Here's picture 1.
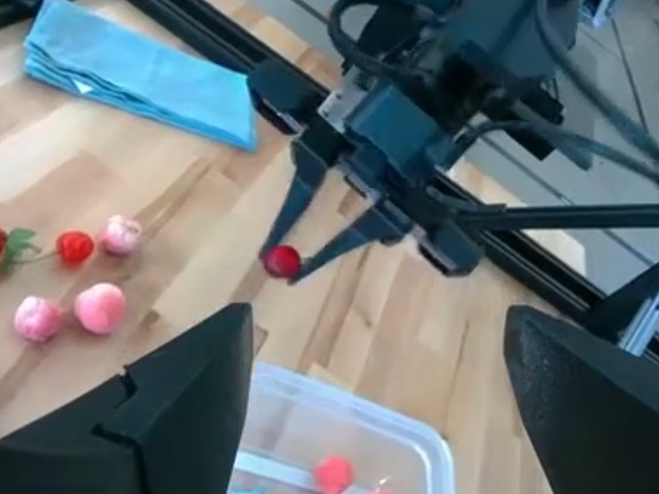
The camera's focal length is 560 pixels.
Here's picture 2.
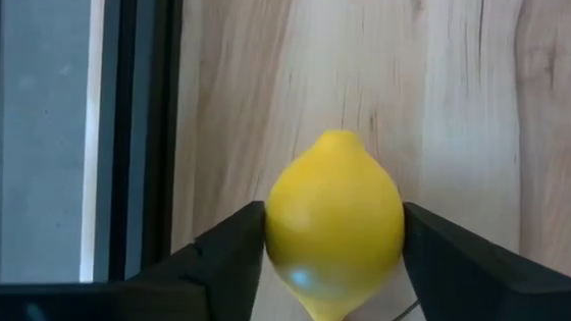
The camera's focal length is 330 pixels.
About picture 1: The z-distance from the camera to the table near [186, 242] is 0.48 metres.
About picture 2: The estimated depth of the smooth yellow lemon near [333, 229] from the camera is 0.09 metres.
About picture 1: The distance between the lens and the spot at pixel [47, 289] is 0.39 metres.
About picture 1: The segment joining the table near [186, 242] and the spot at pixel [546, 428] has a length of 0.42 metres.
